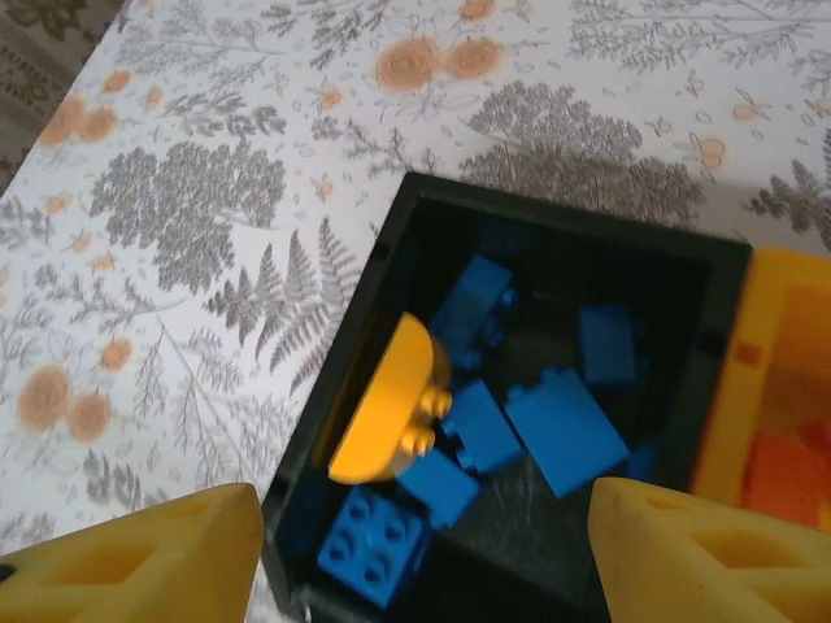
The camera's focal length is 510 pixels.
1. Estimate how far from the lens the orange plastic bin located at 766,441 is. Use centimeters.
~16.7 cm
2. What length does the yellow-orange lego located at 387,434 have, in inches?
~2.1 in
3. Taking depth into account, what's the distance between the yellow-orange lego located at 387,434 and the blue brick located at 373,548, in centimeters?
~4.8 cm
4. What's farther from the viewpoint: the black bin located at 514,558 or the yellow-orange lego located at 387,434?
the black bin
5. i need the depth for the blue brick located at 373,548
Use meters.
~0.189 m
